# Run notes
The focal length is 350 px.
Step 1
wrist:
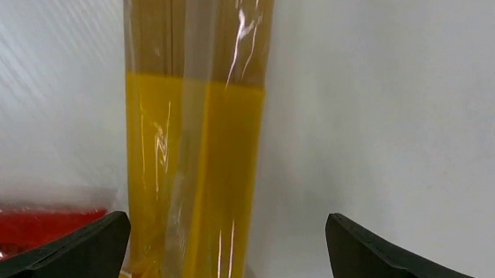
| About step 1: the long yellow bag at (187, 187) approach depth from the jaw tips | 1.5 cm |
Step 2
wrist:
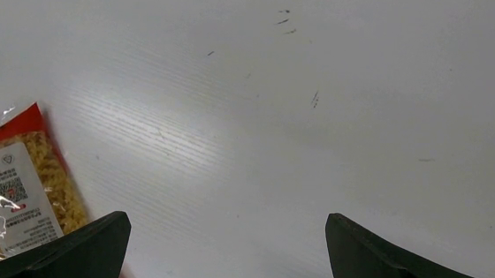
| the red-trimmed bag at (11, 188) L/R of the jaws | left |
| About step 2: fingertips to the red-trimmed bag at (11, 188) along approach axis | 11.7 cm |
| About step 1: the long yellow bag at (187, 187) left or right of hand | left |
